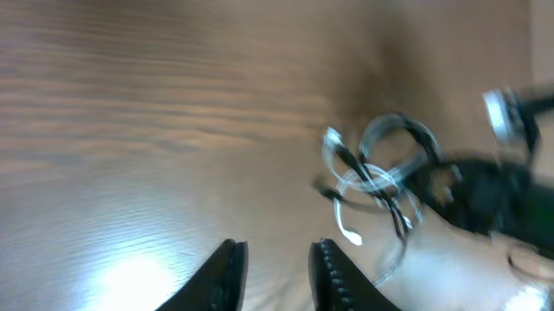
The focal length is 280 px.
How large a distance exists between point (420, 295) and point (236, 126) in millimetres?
438

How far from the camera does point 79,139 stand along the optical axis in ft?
0.773

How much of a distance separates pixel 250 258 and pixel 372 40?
0.342 metres

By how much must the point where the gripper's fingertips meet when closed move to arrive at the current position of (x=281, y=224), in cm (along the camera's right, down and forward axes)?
(0.4, 4.9, 24.3)

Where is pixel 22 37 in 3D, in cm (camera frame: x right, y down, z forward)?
(-19.9, -9.2, 21.6)

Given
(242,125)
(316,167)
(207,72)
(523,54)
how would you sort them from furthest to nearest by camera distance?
(523,54) > (316,167) > (242,125) > (207,72)

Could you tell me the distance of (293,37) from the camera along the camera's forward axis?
338mm

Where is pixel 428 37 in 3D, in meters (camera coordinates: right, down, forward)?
(0.252, -0.200, 0.471)

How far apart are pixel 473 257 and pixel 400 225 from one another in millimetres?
253

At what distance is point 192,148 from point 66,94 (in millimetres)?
112

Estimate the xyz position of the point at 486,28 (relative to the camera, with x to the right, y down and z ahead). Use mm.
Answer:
(422, -259, 566)

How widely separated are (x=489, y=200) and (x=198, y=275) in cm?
24.1

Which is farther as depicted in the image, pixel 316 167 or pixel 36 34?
pixel 316 167

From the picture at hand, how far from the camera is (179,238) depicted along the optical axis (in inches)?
11.01

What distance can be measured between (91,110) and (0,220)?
0.106 metres

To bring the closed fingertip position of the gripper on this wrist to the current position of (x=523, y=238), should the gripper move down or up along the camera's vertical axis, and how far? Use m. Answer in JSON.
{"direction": "down", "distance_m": 0.029}

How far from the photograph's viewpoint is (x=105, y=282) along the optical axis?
24.8 cm

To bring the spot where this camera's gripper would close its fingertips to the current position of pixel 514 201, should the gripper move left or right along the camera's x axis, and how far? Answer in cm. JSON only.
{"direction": "right", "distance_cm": 18.2}

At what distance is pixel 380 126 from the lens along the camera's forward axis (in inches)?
16.52

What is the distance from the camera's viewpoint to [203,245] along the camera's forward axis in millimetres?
292

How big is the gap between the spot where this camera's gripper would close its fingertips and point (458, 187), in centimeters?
20.8

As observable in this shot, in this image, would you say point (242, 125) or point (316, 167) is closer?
point (242, 125)

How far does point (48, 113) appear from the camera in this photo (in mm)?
225

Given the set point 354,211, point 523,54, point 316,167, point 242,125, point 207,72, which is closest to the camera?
point 207,72

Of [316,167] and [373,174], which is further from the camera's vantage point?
[373,174]

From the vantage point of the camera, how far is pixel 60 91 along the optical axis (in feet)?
0.750

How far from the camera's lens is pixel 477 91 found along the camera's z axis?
0.556 meters
